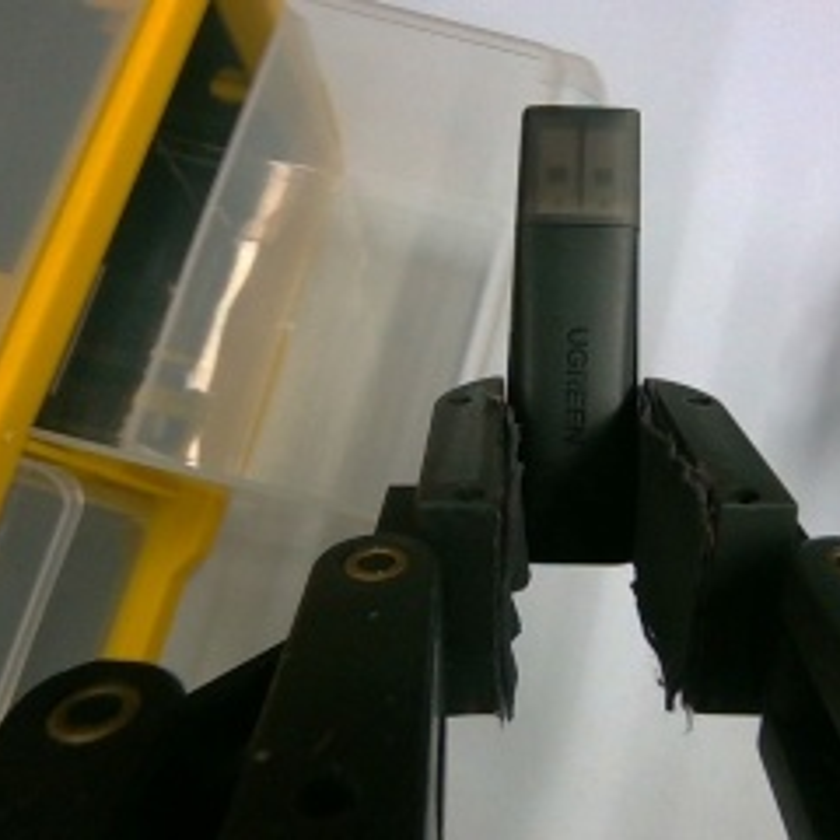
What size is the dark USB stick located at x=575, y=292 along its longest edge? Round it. 0.05 m
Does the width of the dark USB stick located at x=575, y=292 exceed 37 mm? No
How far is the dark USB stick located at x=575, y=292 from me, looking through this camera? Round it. 0.09 m
